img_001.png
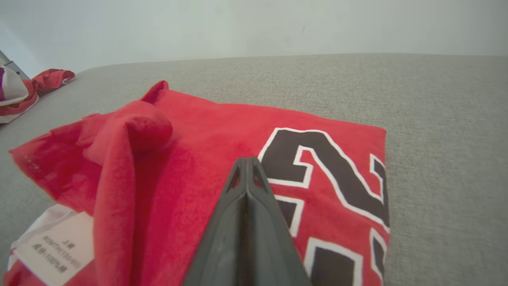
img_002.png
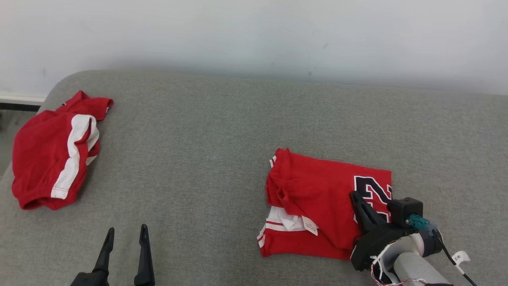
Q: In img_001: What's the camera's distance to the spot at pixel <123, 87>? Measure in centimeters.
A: 30
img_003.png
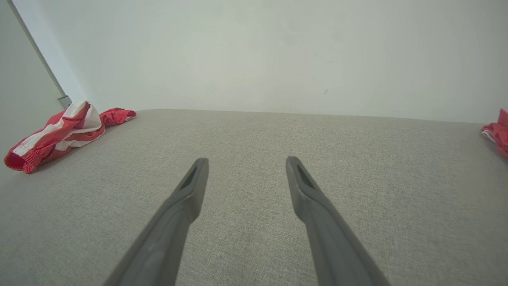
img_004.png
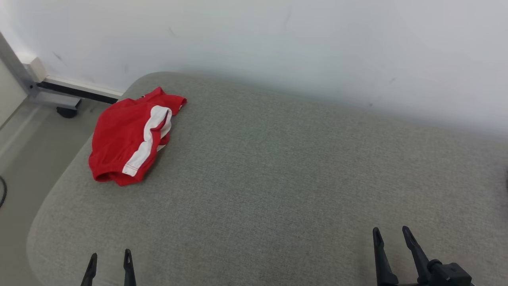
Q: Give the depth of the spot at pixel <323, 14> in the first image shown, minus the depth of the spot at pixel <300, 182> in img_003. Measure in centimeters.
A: 29
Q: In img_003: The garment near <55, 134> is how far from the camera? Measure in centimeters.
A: 34
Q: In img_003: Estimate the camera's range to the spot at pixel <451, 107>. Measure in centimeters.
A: 42
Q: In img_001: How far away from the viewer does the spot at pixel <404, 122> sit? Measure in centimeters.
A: 15
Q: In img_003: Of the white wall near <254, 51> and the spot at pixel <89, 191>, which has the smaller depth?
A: spot at pixel <89, 191>
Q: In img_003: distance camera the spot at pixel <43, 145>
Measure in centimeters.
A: 33
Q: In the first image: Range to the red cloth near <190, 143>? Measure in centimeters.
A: 14
